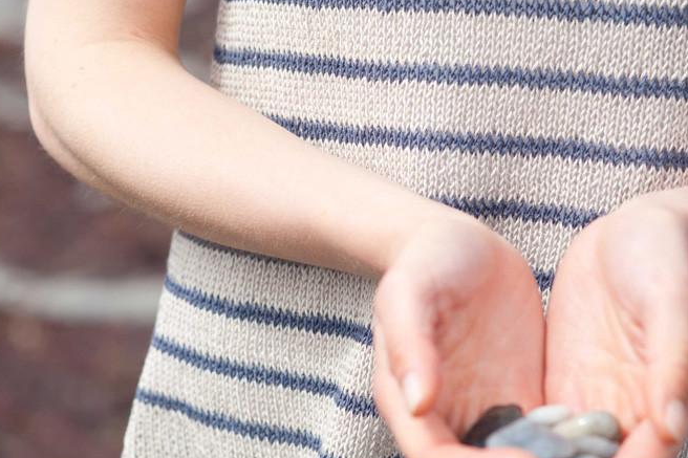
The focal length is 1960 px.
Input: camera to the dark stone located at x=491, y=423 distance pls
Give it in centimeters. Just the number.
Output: 88.9
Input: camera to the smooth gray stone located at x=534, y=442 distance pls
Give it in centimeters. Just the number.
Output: 86.8
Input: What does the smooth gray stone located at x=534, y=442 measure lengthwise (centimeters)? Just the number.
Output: 3.8
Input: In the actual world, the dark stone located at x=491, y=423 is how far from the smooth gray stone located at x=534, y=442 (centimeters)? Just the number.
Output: 2.8
